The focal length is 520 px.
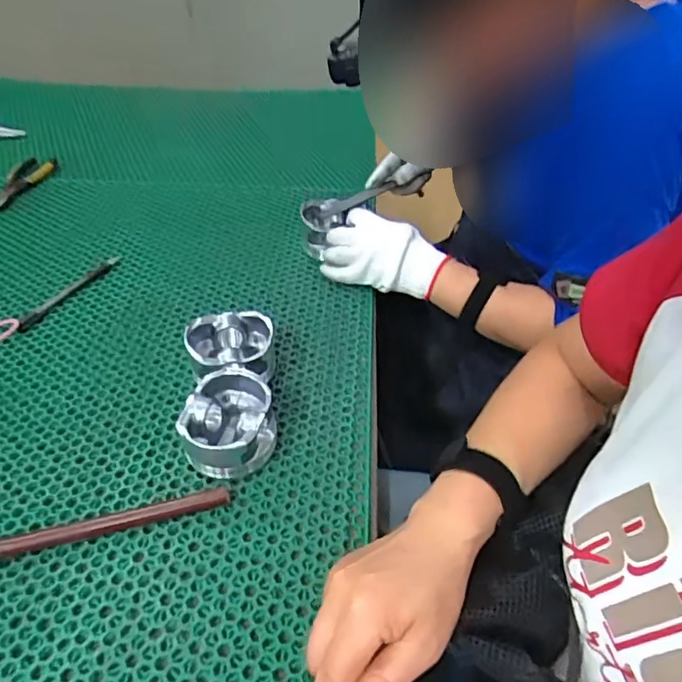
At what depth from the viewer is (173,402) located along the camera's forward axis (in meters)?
0.523

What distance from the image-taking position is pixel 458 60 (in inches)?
23.73

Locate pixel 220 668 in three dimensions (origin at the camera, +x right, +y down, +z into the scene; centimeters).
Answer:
(-8.4, 22.8, 36.4)

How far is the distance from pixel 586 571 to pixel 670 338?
122mm

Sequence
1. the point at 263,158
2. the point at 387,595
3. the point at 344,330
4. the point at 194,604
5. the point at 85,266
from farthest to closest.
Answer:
1. the point at 263,158
2. the point at 85,266
3. the point at 344,330
4. the point at 194,604
5. the point at 387,595

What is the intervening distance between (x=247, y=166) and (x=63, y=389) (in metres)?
0.653

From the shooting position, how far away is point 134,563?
16.20 inches

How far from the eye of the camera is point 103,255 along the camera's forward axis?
68.8 centimetres

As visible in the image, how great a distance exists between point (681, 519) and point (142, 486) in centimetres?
40.0

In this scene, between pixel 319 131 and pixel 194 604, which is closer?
pixel 194 604

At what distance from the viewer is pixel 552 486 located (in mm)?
389

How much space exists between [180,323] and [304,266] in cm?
17.7

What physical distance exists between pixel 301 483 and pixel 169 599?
0.136m

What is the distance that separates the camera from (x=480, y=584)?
33.2 centimetres

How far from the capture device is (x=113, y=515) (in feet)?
1.418

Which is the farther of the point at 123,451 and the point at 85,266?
the point at 85,266

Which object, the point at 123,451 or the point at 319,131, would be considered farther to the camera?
the point at 319,131

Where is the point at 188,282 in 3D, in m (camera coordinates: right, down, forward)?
(-0.191, -0.073, 0.652)

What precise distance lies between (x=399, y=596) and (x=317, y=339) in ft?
1.080

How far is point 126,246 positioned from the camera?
2.303ft

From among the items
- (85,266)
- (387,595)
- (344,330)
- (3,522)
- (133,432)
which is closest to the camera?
(387,595)

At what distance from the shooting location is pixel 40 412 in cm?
51.4

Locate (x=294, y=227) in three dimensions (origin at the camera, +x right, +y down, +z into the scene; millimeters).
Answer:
(-65, -161, 739)
